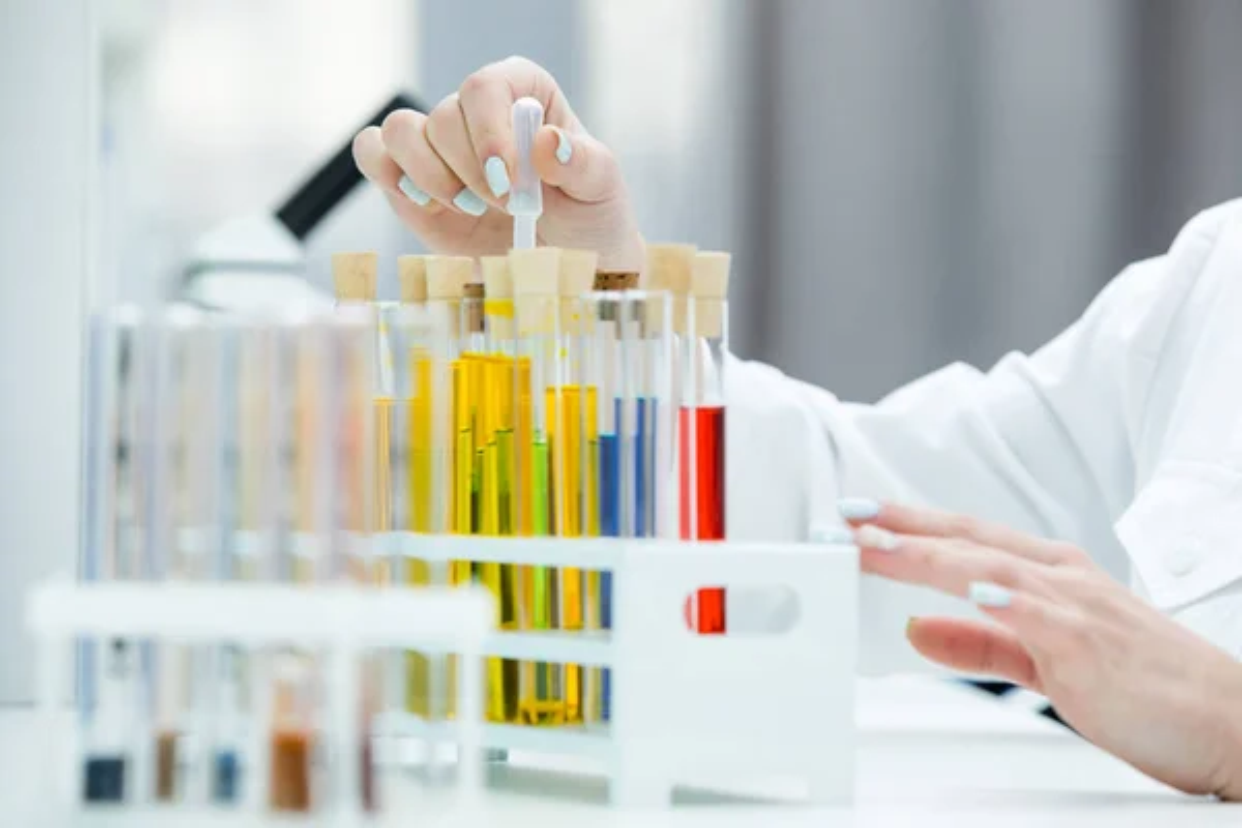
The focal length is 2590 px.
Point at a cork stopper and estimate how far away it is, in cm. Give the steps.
Location: (535, 288)
Endpoints: (535, 332), (537, 247)
Size in pixels = √((537 - 535)² + (332 - 247)²) = 85 px
Actual size ≈ 2.9 cm
Depth = focal length · actual size / size in pixels = 2590 · 2.9 / 85 = 88.4 cm
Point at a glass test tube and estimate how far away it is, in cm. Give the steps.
Location: (359, 491)
Endpoints: (355, 305), (363, 802)
Size in pixels = √((363 - 355)² + (802 - 305)²) = 497 px
Actual size ≈ 13.4 cm
Depth = focal length · actual size / size in pixels = 2590 · 13.4 / 497 = 69.8 cm
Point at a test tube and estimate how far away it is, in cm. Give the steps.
Location: (112, 545)
Endpoints: (104, 802), (116, 309)
Size in pixels = √((116 - 104)² + (802 - 309)²) = 493 px
Actual size ≈ 13.7 cm
Depth = focal length · actual size / size in pixels = 2590 · 13.7 / 493 = 72.0 cm
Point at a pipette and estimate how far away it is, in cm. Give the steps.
Location: (526, 174)
Endpoints: (524, 249), (526, 98)
Size in pixels = √((526 - 524)² + (249 - 98)²) = 151 px
Actual size ≈ 6.0 cm
Depth = focal length · actual size / size in pixels = 2590 · 6.0 / 151 = 102.9 cm
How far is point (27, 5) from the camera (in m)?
1.160
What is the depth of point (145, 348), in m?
0.717
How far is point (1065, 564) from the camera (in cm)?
100.0
